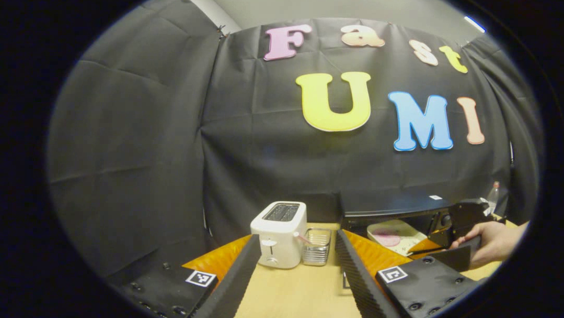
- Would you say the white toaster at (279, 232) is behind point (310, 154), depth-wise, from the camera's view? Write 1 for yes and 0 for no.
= 0
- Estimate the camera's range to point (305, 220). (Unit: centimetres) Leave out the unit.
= 48.8
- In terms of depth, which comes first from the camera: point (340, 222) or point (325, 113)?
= point (340, 222)
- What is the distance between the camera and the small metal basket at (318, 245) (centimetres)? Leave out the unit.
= 40.3
